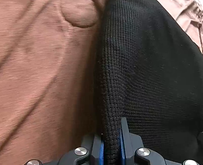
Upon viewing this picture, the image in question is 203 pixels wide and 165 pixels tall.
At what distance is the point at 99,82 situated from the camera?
108 mm

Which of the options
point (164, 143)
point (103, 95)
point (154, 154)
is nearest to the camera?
point (154, 154)

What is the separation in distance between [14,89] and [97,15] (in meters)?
0.134

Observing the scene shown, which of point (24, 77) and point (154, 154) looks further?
point (24, 77)

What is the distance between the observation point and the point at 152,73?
5.77 inches

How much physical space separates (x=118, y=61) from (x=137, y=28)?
0.164ft

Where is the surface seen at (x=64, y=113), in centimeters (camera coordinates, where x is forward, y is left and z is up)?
(13.5, 3.4, -2.8)

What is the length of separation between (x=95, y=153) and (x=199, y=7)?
624mm

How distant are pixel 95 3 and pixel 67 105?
13.7 cm

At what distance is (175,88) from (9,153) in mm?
184

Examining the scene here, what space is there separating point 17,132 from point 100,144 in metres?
0.072

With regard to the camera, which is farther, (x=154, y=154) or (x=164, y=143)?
(x=164, y=143)

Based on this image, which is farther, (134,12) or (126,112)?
(134,12)

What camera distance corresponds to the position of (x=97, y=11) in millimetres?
184

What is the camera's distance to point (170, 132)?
0.505 ft

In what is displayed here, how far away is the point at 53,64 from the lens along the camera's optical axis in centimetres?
13.9

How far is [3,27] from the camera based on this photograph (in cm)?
11.6

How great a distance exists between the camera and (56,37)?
14.7 centimetres

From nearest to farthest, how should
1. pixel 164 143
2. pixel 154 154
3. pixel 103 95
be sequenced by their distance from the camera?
pixel 154 154 < pixel 103 95 < pixel 164 143

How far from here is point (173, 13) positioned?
32.1 cm

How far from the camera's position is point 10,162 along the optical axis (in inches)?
3.74

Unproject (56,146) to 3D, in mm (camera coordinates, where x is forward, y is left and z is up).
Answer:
(122, 40, -56)

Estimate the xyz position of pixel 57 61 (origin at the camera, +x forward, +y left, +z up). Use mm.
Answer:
(143, 42, 20)
